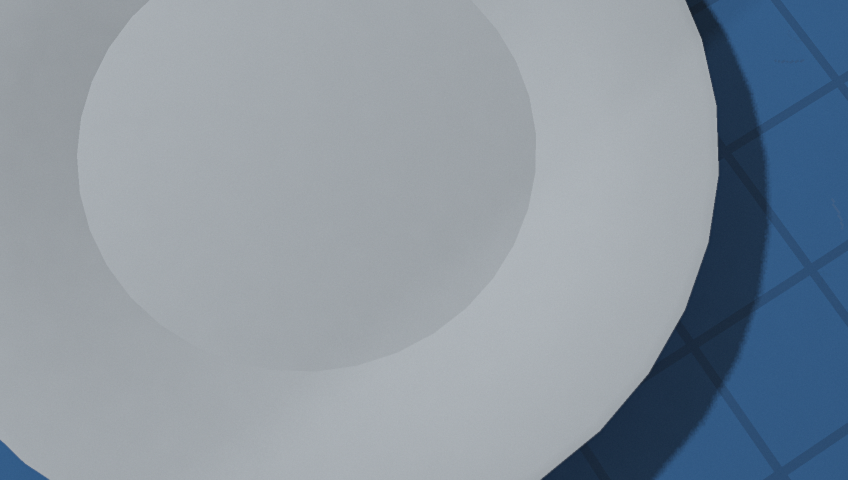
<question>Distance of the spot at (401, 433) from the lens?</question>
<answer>Close to 333 mm.</answer>
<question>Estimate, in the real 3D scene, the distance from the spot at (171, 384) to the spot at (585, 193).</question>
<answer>Best guess: 130 mm.</answer>
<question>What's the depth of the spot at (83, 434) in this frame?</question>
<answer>That's 327 mm.</answer>
